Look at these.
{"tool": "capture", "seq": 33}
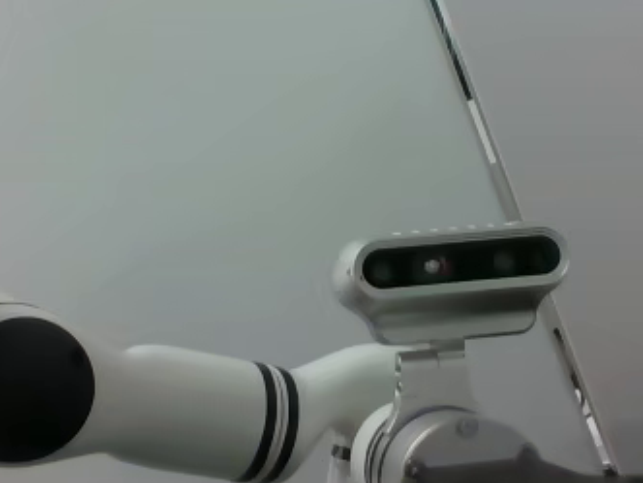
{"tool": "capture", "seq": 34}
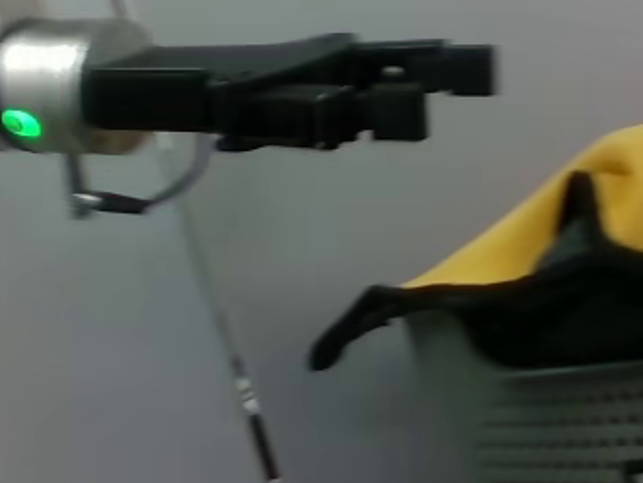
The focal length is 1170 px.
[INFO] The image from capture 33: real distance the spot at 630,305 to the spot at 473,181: 12.3 centimetres
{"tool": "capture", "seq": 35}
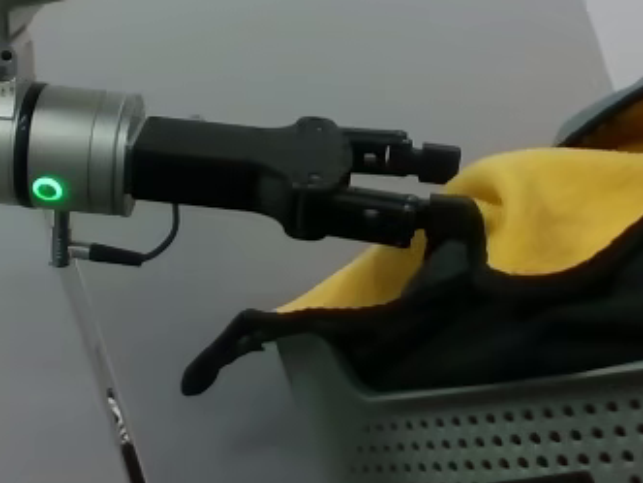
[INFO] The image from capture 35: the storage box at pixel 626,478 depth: 48.9 centimetres
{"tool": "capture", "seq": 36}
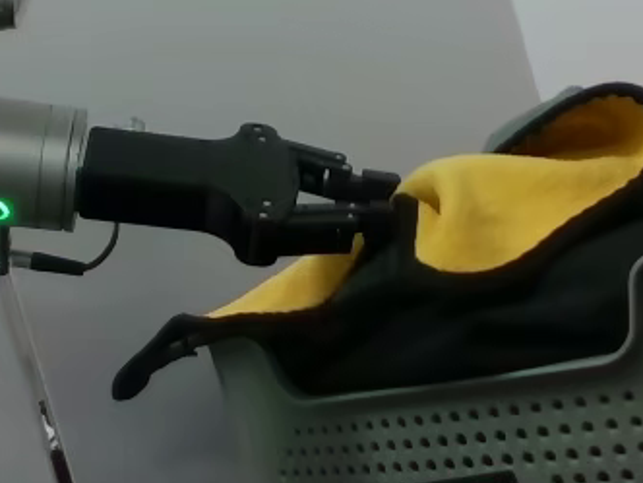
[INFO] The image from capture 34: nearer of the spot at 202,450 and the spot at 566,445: The spot at 566,445
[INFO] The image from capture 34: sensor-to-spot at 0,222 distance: 65.7 centimetres
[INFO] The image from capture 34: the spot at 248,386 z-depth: 68.6 centimetres
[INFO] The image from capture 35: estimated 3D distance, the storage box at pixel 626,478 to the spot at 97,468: 30.8 centimetres
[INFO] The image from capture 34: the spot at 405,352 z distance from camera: 70.3 centimetres
